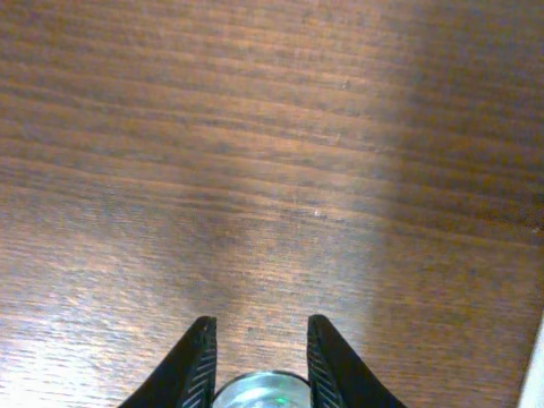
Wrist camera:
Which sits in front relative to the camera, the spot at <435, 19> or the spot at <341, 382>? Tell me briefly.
The spot at <341, 382> is nearer.
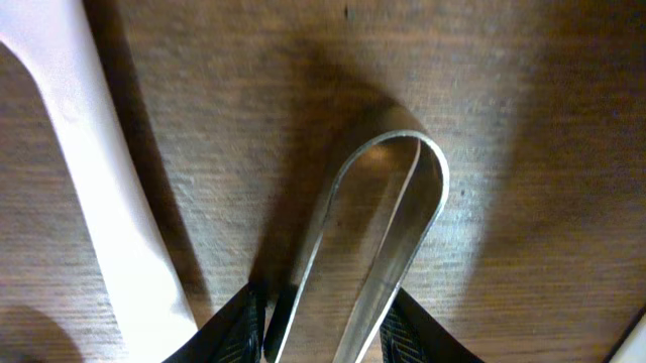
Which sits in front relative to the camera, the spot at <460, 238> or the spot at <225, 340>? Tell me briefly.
The spot at <225, 340> is nearer.
